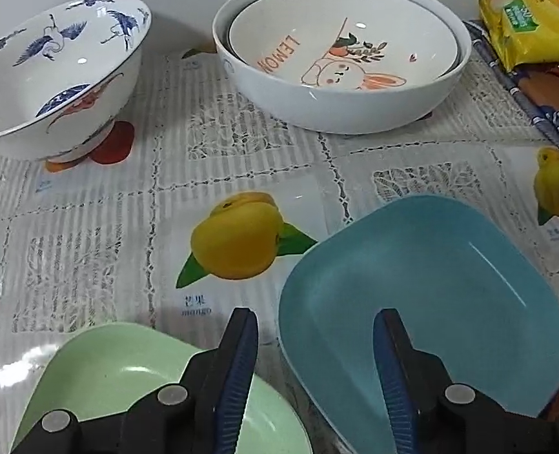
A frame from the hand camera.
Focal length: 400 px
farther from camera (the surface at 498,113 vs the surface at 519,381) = surface at 498,113
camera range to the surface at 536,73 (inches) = 12.6
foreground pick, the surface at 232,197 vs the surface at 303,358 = surface at 303,358
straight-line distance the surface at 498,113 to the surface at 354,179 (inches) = 6.4
